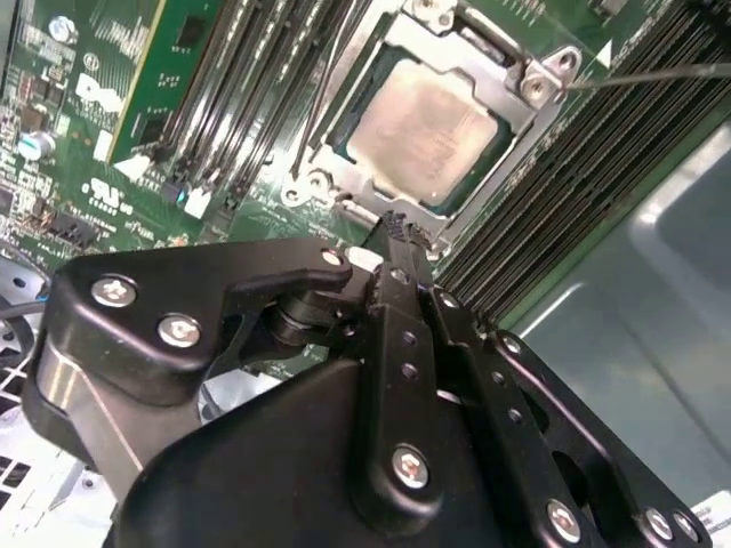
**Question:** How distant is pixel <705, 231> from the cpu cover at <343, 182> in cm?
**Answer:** roughly 12.9cm

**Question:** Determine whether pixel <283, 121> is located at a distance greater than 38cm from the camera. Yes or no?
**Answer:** no

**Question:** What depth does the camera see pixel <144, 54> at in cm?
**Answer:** It's 12.3cm away.

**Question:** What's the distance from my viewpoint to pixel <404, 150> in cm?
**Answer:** Roughly 16.3cm.

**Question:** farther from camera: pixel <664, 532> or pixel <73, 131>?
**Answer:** My answer is pixel <73, 131>.

